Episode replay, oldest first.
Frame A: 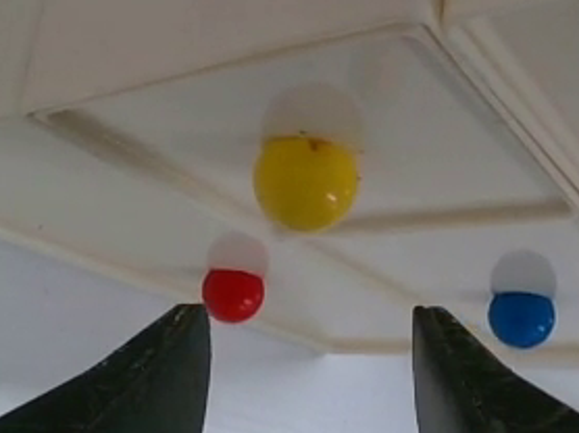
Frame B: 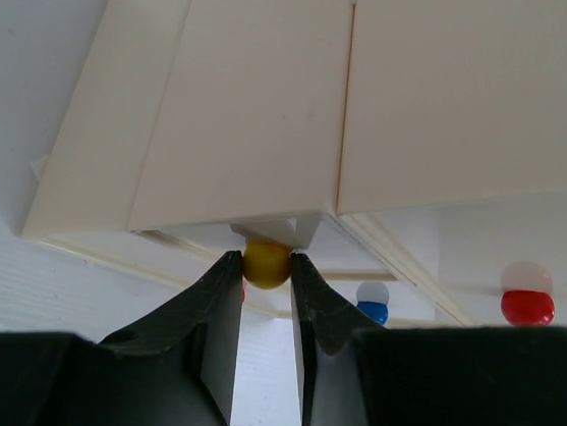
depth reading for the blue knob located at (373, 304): 9.0 inches
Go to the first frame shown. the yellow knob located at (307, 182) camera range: 5.7 inches
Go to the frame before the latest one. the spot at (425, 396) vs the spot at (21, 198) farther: the spot at (21, 198)
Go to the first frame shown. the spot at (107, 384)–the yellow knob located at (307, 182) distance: 2.2 inches
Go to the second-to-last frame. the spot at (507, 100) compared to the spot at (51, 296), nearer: the spot at (507, 100)
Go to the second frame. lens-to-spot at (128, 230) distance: 5.5 inches
